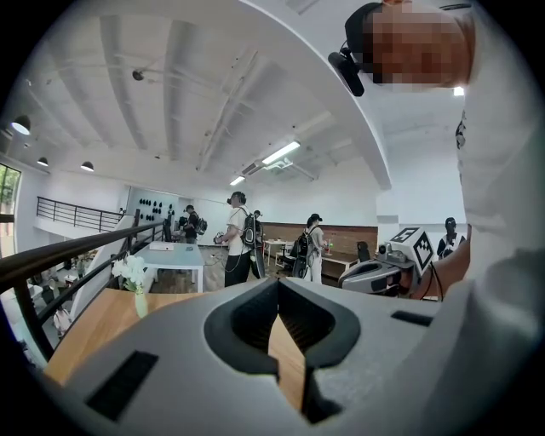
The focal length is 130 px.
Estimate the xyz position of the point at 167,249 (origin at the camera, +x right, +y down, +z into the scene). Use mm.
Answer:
(-1433, 443, 1398)

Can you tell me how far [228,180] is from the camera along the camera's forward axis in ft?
19.52

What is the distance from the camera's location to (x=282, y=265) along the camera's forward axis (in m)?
3.98

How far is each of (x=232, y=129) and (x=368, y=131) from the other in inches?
119.67

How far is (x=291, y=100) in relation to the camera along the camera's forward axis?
1861 millimetres

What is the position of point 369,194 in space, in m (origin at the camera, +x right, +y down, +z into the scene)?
(2.126, -0.485, 2.491)

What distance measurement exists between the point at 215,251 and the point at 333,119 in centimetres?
537.4

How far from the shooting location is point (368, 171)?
251.8 centimetres

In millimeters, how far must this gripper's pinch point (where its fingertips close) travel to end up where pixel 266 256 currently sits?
4734

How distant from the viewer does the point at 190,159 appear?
14.984 feet

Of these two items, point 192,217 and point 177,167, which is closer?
point 192,217

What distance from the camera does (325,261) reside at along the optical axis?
3191 millimetres

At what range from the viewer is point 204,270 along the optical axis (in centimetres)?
272.9

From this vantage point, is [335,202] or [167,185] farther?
[167,185]

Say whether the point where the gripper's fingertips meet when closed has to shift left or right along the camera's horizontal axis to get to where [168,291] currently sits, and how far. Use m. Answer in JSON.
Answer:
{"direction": "left", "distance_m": 1.718}

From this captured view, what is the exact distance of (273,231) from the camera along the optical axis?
197.76 inches

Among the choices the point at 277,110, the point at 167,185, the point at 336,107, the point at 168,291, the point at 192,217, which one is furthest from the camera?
the point at 167,185

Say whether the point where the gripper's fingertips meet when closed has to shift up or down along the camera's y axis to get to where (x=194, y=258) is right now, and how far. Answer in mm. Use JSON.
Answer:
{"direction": "down", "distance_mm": 472}

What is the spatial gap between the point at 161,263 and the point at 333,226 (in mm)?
3457

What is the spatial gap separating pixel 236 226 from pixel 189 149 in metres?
4.36

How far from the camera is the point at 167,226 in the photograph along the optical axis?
236.0cm

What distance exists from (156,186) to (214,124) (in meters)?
4.27

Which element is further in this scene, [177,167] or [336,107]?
[177,167]

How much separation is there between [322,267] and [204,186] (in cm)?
581.4

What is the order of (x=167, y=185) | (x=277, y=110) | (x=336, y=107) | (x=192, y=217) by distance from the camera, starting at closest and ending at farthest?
1. (x=336, y=107)
2. (x=277, y=110)
3. (x=192, y=217)
4. (x=167, y=185)

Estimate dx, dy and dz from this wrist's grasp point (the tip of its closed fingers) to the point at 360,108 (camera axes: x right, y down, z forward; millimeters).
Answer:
(682, -918, 621)

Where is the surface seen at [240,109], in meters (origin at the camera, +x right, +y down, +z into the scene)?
(-0.706, -2.220, 2.170)
